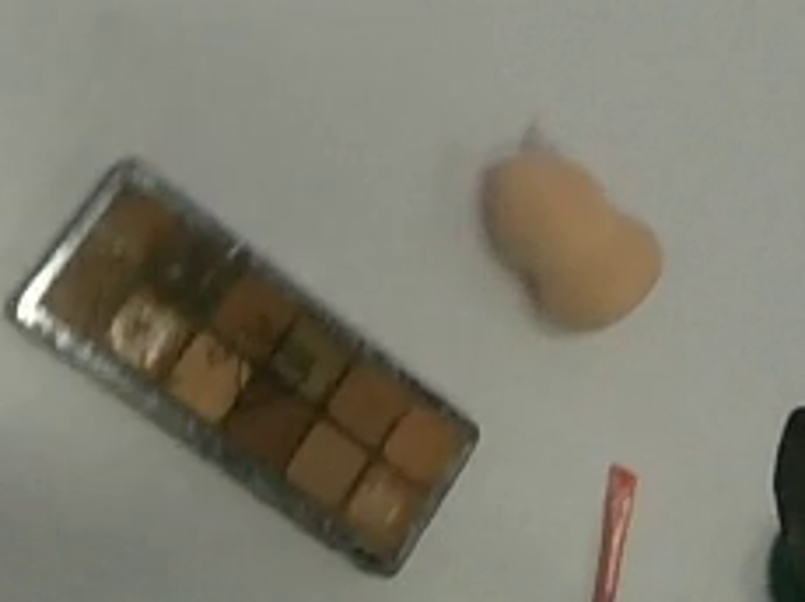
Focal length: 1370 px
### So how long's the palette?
12.8 centimeters or so.

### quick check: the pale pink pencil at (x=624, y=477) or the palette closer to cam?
The closer one is the palette.

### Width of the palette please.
Approximately 5.1 centimeters.

